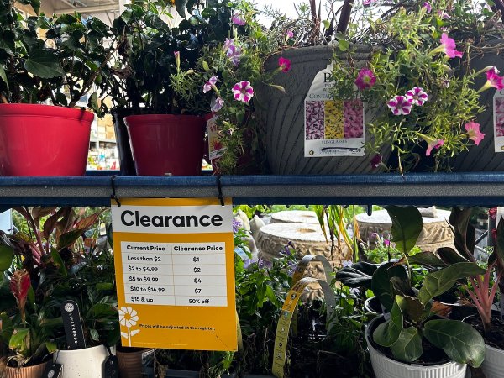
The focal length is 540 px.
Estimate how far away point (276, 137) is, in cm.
95.4
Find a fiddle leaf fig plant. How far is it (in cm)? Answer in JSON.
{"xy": [421, 302], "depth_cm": 101.1}
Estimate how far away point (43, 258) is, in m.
1.298
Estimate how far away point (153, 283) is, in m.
1.048
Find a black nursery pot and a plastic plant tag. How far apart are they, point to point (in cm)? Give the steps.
Black nursery pot: pixel (123, 140), depth ~ 118.1 cm
Plastic plant tag: pixel (332, 121), depth ~ 90.5 cm
Difference in the image plane ~ 41.2 cm
Depth difference = 118.1 - 90.5 = 27.6 cm
Distance = sqrt(difference in the image plane**2 + depth difference**2) = sqrt(41.2**2 + 27.6**2) = 49.6 cm
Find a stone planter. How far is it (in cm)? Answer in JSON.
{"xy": [292, 116], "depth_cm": 92.9}
